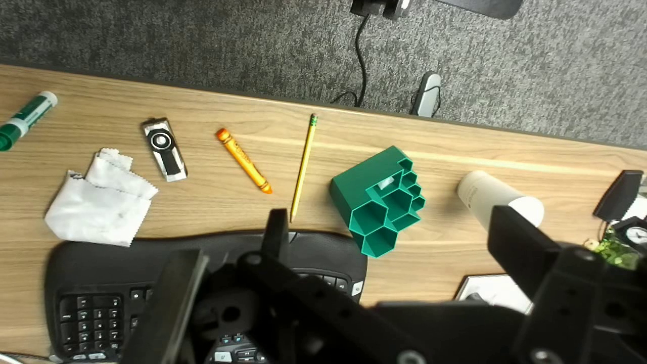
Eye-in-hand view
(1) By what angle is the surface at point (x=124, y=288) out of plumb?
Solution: 73°.
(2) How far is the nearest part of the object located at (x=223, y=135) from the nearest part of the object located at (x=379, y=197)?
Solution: 0.083 m.
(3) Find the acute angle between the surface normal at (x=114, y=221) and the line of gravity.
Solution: 11°.
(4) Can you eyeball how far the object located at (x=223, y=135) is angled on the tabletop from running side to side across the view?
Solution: 61°.
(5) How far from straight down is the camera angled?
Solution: 33°.
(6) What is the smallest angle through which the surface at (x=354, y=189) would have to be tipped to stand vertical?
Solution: 2°.
